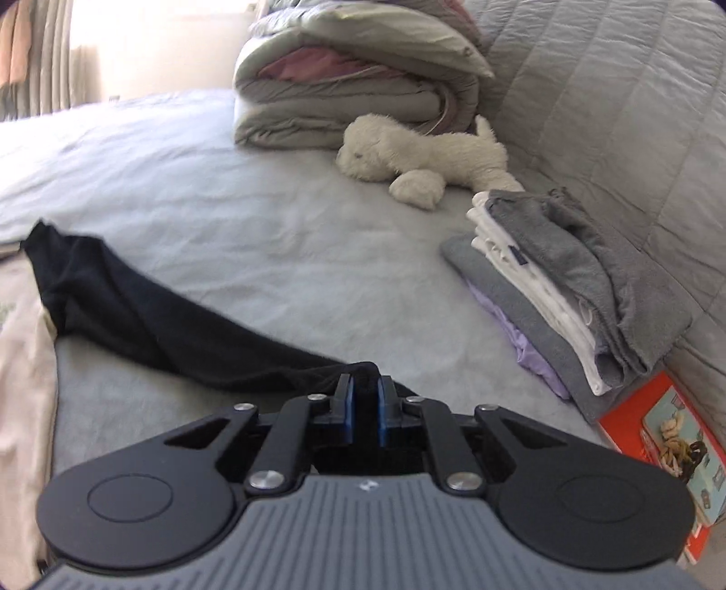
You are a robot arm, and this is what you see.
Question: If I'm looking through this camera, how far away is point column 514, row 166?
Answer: approximately 23.0 inches

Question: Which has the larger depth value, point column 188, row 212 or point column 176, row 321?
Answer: point column 188, row 212

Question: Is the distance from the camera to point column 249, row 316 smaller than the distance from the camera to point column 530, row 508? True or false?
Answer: false

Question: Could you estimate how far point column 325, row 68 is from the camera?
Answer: approximately 20.2 inches

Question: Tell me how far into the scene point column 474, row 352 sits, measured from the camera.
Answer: approximately 11.2 inches

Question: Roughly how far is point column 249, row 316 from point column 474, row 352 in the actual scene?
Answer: approximately 7.7 inches

